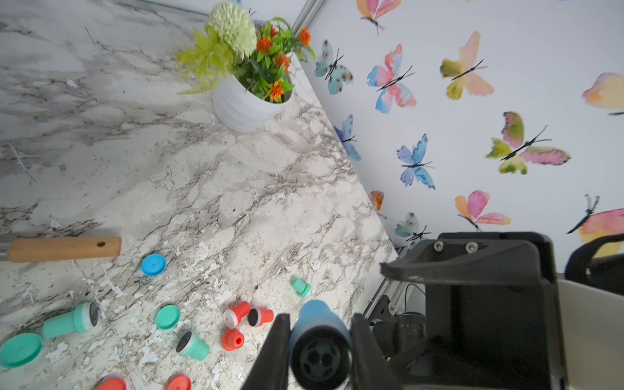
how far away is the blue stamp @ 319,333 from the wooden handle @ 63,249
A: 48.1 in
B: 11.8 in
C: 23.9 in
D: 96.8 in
B
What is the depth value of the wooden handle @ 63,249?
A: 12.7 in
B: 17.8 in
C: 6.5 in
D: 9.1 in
D
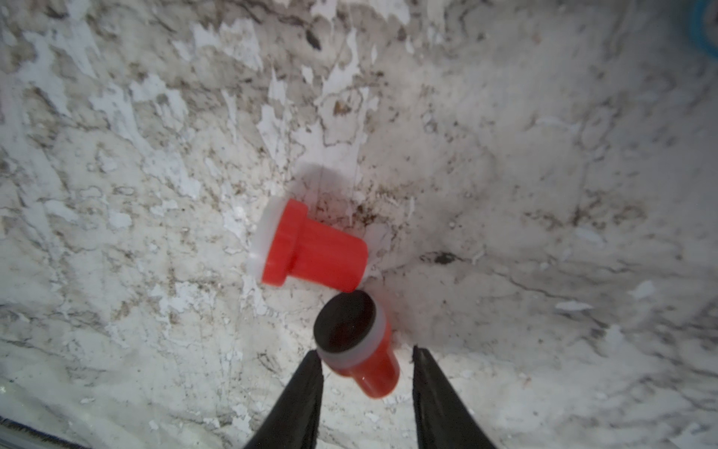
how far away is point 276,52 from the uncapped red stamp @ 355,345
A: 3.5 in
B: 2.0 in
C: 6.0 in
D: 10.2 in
A
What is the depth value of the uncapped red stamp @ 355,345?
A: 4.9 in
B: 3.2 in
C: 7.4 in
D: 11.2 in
B
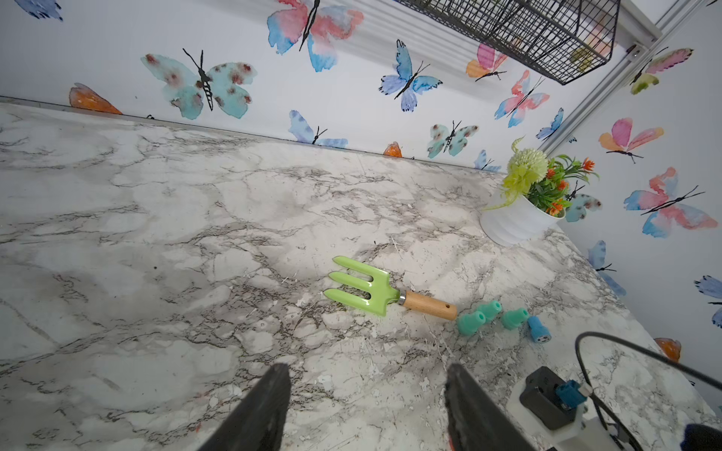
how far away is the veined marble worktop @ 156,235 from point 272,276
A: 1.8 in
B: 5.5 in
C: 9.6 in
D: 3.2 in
B
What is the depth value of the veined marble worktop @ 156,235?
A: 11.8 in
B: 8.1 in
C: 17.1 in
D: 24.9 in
A
